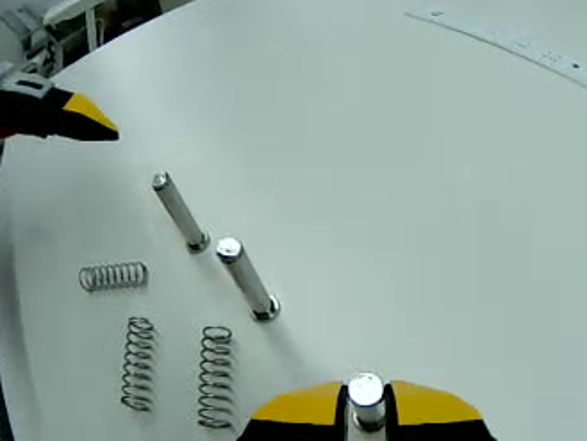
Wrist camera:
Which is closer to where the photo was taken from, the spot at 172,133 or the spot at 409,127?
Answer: the spot at 409,127
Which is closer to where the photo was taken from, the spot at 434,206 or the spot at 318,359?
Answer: the spot at 318,359
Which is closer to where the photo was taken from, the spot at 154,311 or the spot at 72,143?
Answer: the spot at 154,311
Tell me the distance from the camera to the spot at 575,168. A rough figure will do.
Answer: around 221 mm
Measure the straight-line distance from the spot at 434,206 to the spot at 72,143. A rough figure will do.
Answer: around 401 mm
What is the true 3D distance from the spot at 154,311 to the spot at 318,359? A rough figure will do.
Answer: around 108 mm
